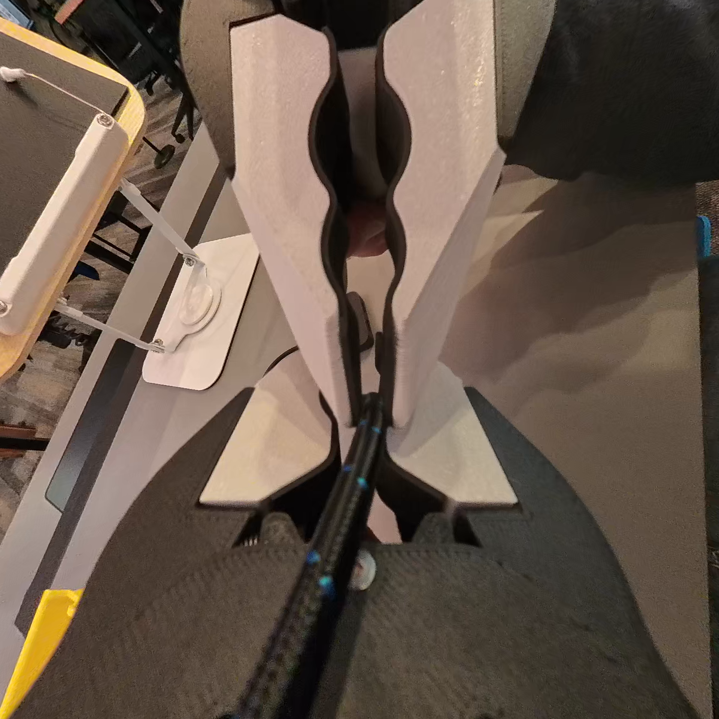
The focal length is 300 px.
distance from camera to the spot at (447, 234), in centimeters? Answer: 6cm, roughly.
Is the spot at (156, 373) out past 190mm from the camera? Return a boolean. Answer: true
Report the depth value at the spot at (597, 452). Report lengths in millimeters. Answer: Looks like 185mm.
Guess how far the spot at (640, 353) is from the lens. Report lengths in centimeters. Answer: That's 19cm.
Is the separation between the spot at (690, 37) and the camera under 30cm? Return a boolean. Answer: true
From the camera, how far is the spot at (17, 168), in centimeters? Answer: About 26cm.
